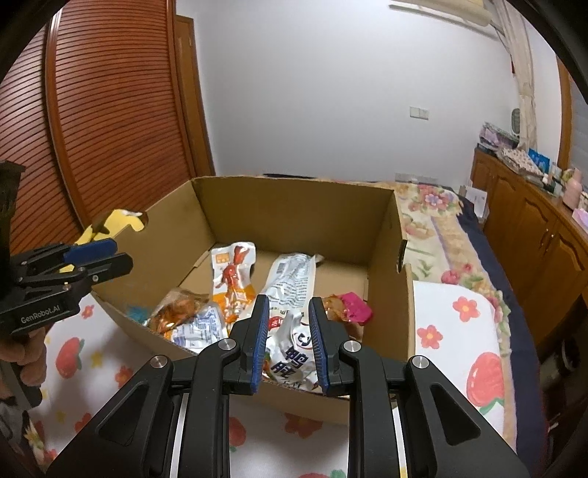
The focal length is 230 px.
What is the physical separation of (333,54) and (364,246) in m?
1.805

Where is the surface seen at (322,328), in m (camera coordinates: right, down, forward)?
(0.014, 0.035, 0.089)

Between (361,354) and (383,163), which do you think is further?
(383,163)

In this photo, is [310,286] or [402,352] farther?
[310,286]

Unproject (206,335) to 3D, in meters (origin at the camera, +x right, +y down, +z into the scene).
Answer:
(-0.089, 0.101, 0.221)

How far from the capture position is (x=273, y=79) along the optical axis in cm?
153.9

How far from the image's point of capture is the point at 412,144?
1.568 meters

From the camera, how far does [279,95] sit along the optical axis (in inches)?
63.75

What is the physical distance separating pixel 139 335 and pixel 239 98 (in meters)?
2.096

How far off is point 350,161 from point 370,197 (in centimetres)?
176.5

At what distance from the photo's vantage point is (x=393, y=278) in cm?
16.9

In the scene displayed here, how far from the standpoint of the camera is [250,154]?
2.033 metres

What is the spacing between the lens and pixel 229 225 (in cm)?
35.8

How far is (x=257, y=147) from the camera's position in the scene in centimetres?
197.5

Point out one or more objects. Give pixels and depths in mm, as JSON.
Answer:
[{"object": "white pouch", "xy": [294, 353], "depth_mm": 163}, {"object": "strawberry-print sheet", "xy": [459, 331], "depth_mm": 204}]

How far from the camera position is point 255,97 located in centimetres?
167.3

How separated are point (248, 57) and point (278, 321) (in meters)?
2.102

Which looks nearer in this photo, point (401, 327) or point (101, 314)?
point (401, 327)
